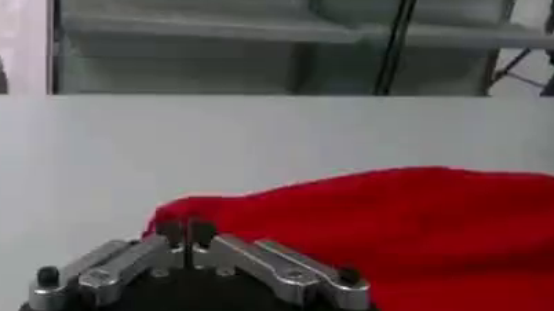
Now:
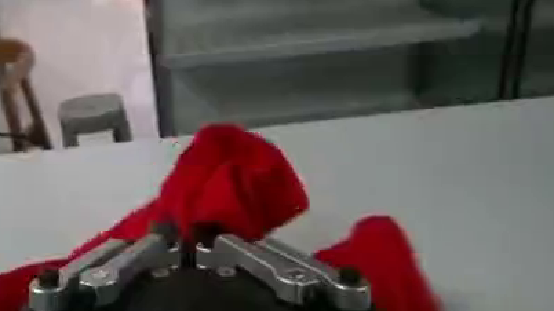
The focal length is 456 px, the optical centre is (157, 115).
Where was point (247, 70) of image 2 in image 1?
[142, 47]
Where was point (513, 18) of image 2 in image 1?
[393, 32]
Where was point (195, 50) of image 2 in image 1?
[98, 13]
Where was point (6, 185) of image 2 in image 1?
out of view
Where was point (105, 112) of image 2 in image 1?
out of view
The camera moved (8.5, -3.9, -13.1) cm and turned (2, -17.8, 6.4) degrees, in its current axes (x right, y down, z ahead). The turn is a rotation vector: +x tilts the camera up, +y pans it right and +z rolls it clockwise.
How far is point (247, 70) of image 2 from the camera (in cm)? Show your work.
Same point in image 1: (142, 47)
Lens distortion: small
Corrected for the turn = (142, 47) rotated by (-2, 17.8, -6.4) degrees = (279, 55)
Parallax in x = 279 - 247 = 32 px
Pixels from centre = 279 - 157 = 122 px
Depth = (focal length × move right - pixels from centre × move ahead) / parallax = (456 × 8.5 - 122 × (-13.1)) / 32 = (3876 - (-1598.2)) / 32 = 5474.2 / 32 = 171.1 cm
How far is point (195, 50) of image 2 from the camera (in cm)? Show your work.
Same point in image 1: (98, 13)
Lens distortion: small
Corrected for the turn = (98, 13) rotated by (-2, 17.8, -6.4) degrees = (230, 28)
Parallax in x = 230 - 195 = 35 px
Pixels from centre = 230 - 157 = 73 px
Depth = (focal length × move right - pixels from centre × move ahead) / parallax = (456 × 8.5 - 73 × (-13.1)) / 35 = (3876 - (-956.3)) / 35 = 4832.3 / 35 = 138.1 cm
